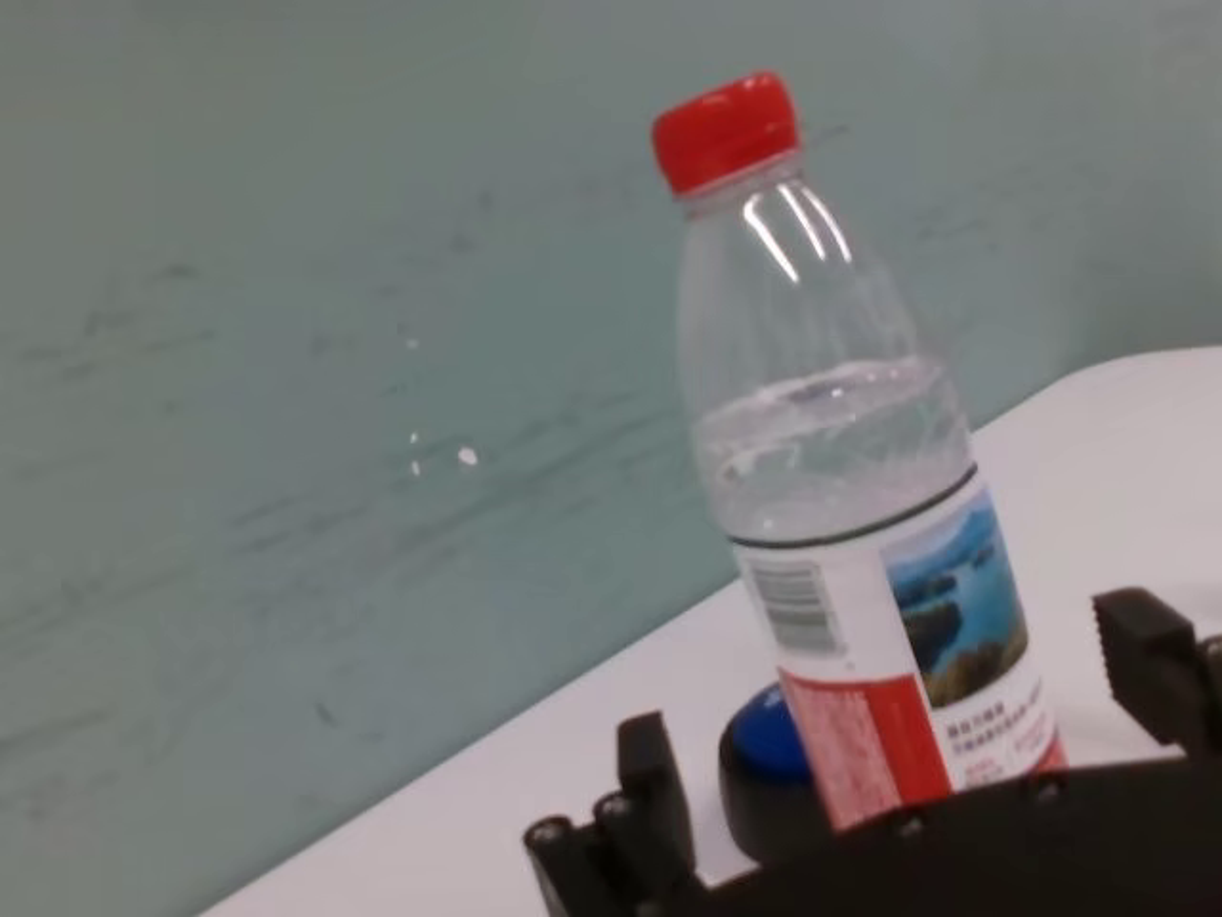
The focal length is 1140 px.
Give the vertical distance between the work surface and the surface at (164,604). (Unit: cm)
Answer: 11.9
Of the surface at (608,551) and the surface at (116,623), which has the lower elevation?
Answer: surface at (608,551)
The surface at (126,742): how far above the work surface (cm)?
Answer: 7.6
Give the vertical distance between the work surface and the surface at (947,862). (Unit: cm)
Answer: 13.3
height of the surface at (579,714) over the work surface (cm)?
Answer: 0.0
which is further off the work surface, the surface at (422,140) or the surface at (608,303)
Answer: surface at (422,140)
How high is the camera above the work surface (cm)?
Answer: 21.7
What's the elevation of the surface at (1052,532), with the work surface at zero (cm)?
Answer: 0.0
